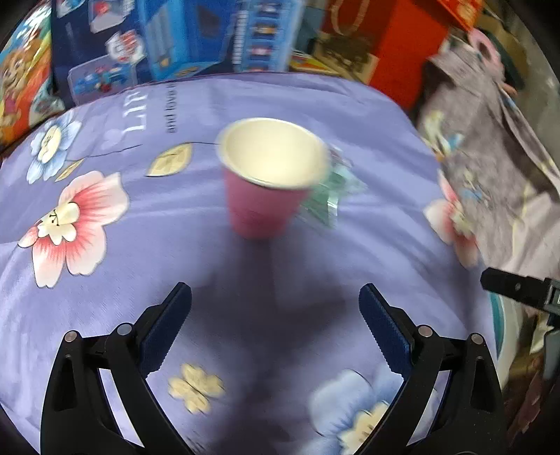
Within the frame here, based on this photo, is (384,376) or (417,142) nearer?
(384,376)

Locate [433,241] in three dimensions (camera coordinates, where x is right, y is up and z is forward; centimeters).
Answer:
(21.2, -1.9, 22.8)

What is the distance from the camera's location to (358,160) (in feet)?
0.870

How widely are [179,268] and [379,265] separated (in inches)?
7.51

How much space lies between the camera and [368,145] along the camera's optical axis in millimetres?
281

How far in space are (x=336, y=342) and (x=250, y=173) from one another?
156 mm

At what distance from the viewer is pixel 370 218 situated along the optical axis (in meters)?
0.227

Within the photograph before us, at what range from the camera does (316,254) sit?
195 millimetres

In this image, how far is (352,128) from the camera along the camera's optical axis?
293 millimetres

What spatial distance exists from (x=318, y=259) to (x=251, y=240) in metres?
0.063

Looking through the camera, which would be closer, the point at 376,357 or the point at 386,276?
the point at 376,357

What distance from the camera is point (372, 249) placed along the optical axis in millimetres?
208

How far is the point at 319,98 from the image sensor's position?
30.4cm

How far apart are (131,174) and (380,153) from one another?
1.051 feet

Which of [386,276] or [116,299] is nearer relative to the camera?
[116,299]

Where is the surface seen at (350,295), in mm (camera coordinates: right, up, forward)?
(69, -62, 179)

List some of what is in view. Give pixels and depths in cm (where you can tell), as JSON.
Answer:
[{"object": "crumpled clear wrapper", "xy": [327, 195]}, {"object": "pink paper cup", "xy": [260, 207], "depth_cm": 13.8}]

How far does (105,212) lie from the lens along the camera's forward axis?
16.5 cm
